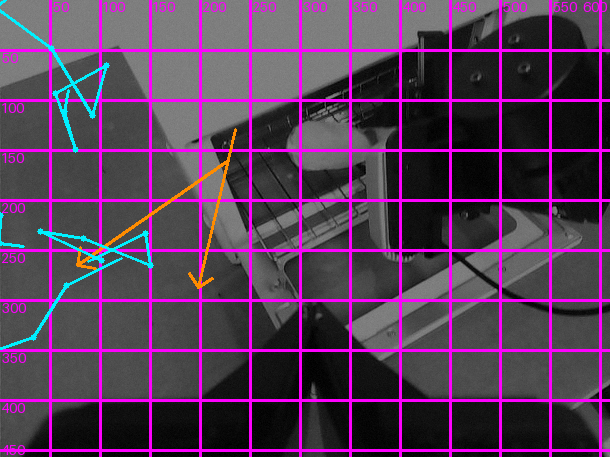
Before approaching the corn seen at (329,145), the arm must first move 11 mm to the right and 18 mm up.
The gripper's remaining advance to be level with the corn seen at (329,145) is 210 mm.
